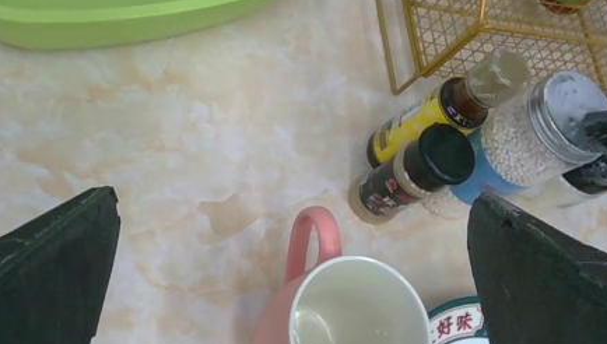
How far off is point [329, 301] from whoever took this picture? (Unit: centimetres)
38.4

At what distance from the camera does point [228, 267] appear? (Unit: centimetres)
41.1

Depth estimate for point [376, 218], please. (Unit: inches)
17.9

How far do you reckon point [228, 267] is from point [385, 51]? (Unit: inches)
9.3

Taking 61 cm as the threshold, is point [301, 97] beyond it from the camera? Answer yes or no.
No

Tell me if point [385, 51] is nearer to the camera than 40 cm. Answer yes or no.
No

